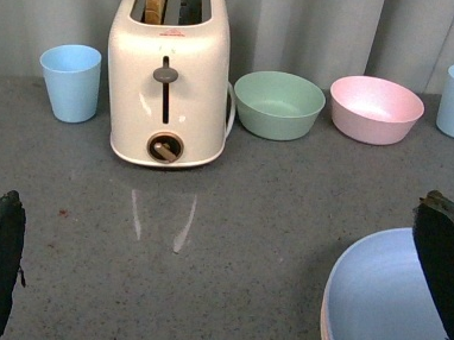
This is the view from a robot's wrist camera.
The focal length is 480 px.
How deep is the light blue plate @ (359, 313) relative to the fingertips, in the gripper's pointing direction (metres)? 0.174m
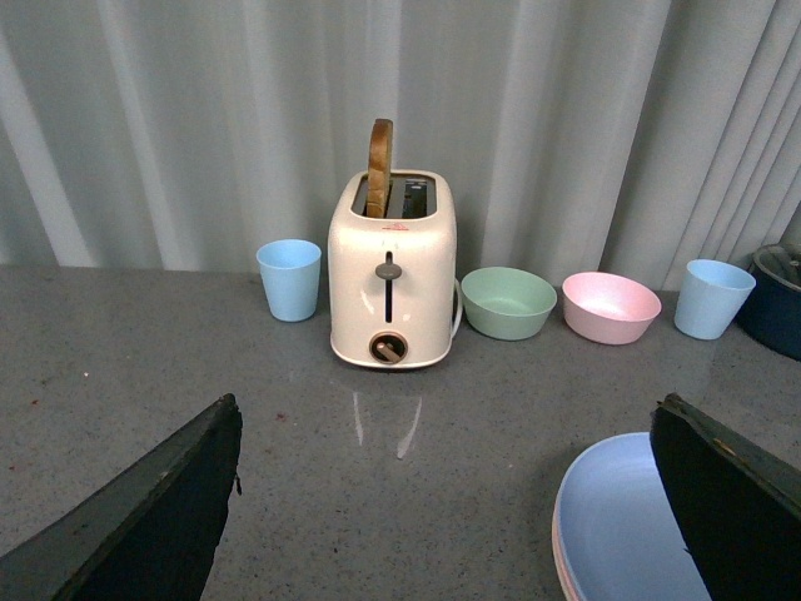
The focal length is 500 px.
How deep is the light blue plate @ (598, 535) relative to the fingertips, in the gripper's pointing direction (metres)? 0.164m
